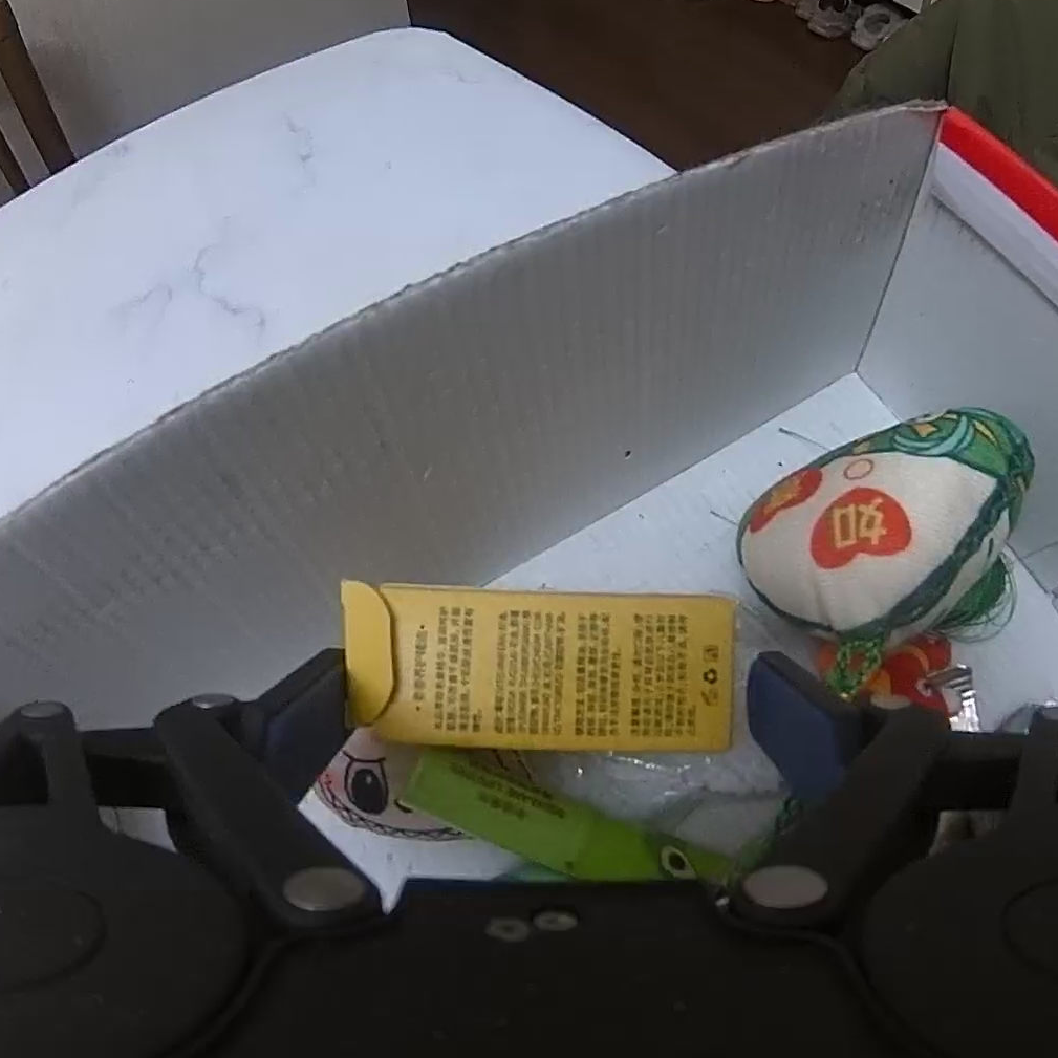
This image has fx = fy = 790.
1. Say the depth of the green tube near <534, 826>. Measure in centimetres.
15.2 cm
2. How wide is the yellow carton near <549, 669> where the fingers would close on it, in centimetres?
2.9 cm
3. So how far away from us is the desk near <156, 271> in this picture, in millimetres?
294 mm
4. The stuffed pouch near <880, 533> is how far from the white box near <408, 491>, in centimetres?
10.0 cm
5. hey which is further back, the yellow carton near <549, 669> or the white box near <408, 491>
the white box
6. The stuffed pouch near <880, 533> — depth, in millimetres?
154 mm
